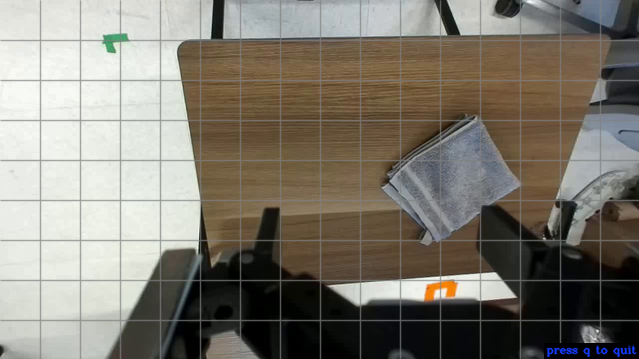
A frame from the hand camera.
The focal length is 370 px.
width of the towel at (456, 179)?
roughly 18.6 cm
